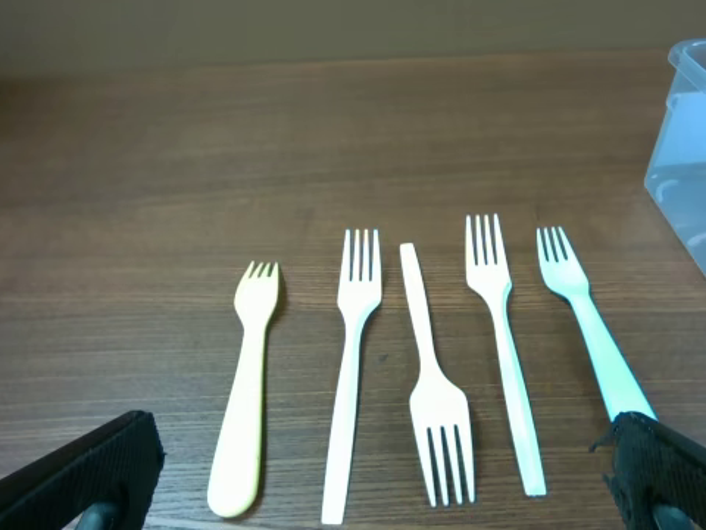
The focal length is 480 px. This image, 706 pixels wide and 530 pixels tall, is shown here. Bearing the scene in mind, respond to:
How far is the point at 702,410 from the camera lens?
0.724ft

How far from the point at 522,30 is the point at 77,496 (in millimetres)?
593

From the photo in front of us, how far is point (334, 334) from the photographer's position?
11.01 inches

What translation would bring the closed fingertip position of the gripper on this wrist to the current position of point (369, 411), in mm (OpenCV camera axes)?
(3, 40, 147)

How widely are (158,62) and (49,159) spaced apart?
20.5 cm

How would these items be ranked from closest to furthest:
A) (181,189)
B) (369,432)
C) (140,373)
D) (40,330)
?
(369,432) < (140,373) < (40,330) < (181,189)

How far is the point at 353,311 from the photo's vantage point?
28.6 cm

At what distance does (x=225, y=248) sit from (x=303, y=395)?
137 mm

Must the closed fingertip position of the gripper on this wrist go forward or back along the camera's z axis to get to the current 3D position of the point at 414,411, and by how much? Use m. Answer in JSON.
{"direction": "forward", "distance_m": 0.137}

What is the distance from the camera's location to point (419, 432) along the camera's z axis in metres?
0.225

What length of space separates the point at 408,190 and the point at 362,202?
0.037m

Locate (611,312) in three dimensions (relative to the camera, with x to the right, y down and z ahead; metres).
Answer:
(0.151, 0.028, 0.267)

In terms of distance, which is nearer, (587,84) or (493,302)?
(493,302)

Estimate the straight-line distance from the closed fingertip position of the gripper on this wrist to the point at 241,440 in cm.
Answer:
16.1

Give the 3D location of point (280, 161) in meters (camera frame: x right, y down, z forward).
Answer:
(-0.062, -0.090, 0.419)

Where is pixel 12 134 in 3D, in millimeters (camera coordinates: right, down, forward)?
(-343, -132, 506)

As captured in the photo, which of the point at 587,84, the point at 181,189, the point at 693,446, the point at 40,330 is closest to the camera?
the point at 693,446

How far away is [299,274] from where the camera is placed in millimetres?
318

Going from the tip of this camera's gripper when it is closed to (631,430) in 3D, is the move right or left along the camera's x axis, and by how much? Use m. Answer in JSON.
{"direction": "right", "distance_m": 0.046}

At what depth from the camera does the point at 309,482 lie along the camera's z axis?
0.724 ft

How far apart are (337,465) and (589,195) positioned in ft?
0.870

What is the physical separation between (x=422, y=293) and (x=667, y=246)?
0.550 ft

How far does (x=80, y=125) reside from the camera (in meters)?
0.506

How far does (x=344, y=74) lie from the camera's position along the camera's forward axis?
0.538m

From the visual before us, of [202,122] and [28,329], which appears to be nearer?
[28,329]

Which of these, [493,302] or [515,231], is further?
[515,231]

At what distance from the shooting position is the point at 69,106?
0.541 meters
